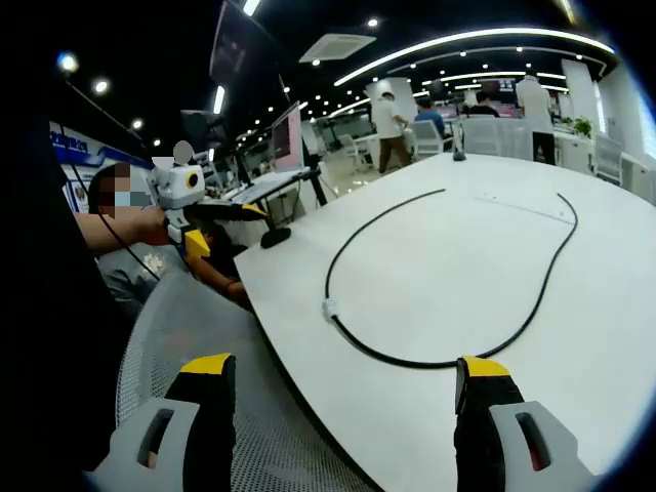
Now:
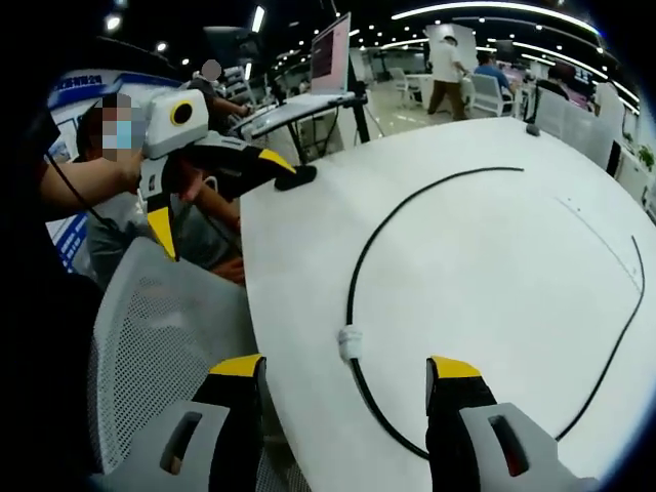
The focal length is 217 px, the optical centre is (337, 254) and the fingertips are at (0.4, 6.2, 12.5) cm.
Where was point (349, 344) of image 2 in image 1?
[329, 308]
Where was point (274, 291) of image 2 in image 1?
[274, 305]
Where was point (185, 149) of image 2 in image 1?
[192, 206]
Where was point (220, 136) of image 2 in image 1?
[212, 199]
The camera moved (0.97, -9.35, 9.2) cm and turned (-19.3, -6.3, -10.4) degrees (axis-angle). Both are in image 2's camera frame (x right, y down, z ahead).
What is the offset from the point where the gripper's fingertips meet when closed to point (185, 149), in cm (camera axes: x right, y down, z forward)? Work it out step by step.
In image 1: (192, 206)
Lens distortion: too large to triangulate
Depth by eye ~ 17.7 cm
Right of the camera ~ -17.0 cm
Down from the camera ~ -11.7 cm
From the fingertips = (right, down, depth) - fingertips = (-17.0, -11.7, 17.7) - (0.4, 6.2, 12.5) = (-17.4, -17.9, 5.2) cm
Between the fingers? no
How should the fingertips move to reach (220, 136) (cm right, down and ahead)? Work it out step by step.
In image 1: (212, 199)
Lens distortion: too large to triangulate
Depth by eye ~ 20.3 cm
Right of the camera ~ -13.8 cm
Down from the camera ~ -13.9 cm
From the fingertips = (right, down, depth) - fingertips = (-13.8, -13.9, 20.3) - (0.4, 6.2, 12.5) = (-14.2, -20.1, 7.8) cm
Between the fingers? no
